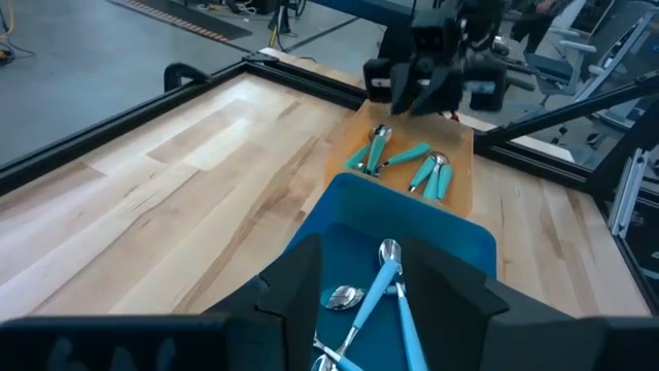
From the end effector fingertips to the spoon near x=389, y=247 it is 271 millimetres.
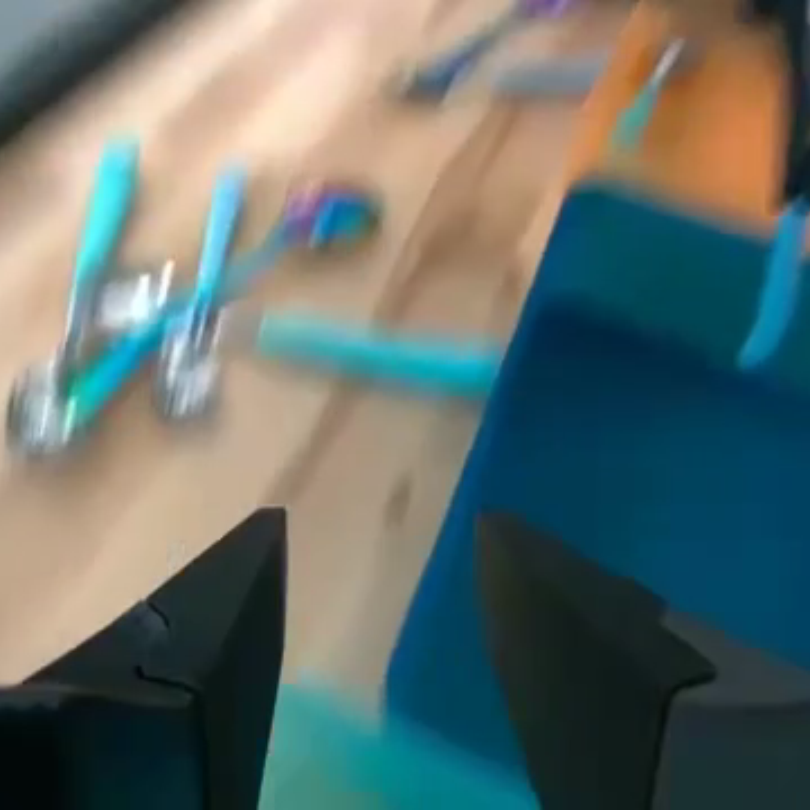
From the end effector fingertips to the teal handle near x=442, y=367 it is 230 millimetres.
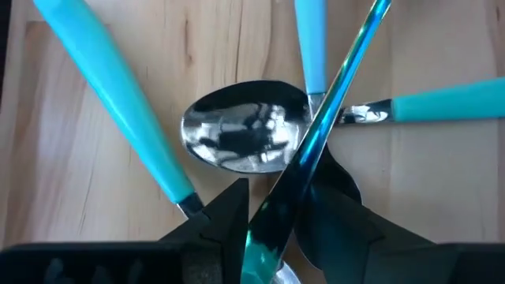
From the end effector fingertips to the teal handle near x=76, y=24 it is 101 millimetres.
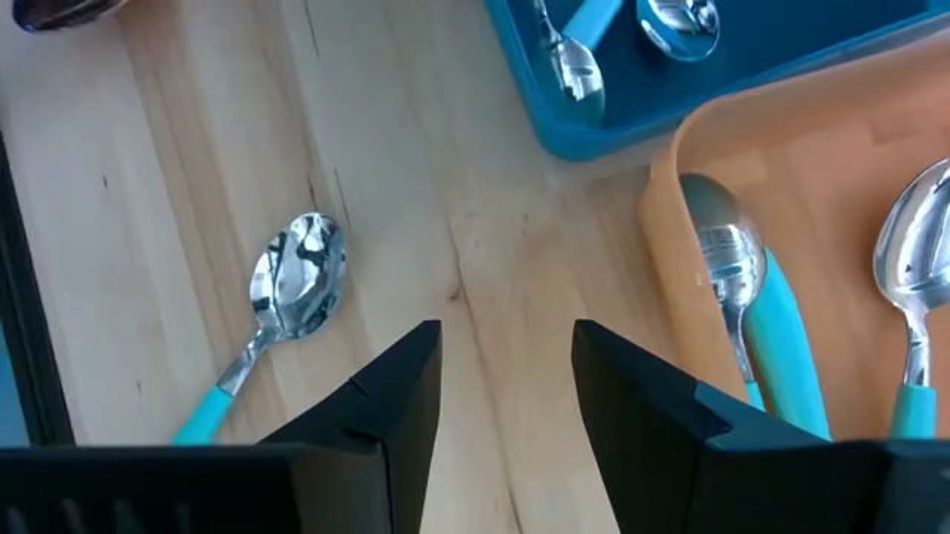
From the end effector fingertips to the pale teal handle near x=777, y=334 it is 123 millimetres.
